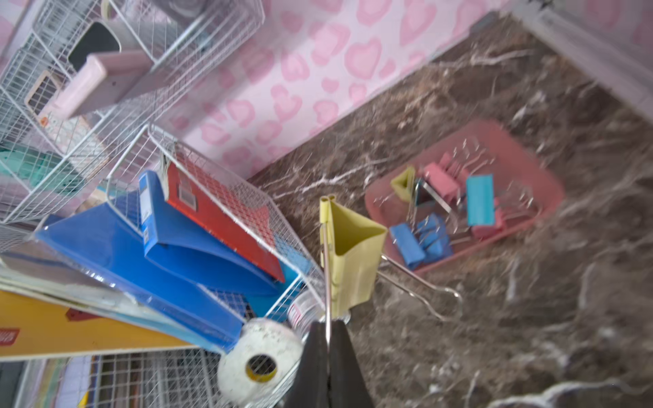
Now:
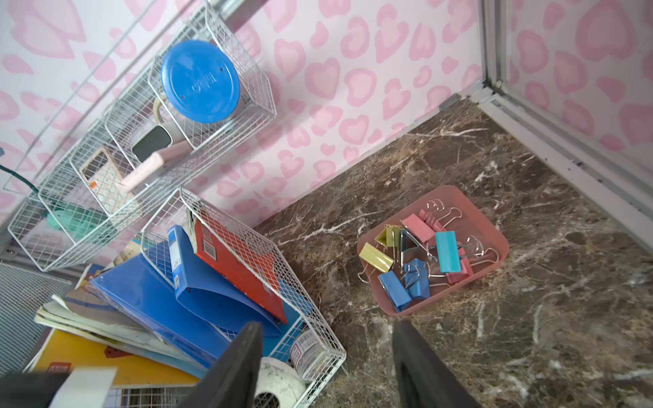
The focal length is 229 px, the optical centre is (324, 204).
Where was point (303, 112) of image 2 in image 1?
[300, 31]
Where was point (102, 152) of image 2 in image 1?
[47, 77]
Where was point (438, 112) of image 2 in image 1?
[468, 36]
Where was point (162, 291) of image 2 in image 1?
[133, 247]
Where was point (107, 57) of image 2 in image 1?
out of view
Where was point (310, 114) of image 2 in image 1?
[309, 35]
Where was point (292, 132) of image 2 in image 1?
[287, 59]
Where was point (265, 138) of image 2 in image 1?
[254, 67]
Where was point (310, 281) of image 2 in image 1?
[309, 236]
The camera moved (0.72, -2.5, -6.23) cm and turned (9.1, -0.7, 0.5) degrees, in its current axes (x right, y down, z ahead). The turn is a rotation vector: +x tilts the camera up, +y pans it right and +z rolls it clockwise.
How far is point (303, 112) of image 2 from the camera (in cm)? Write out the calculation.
Same point in image 1: (300, 31)
Lens distortion: small, but non-square pixels can throw off triangulation
Depth ≈ 49.8 cm
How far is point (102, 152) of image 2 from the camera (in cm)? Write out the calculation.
Same point in image 1: (47, 77)
Lens distortion: small, but non-square pixels can throw off triangulation
Depth ≈ 42.8 cm
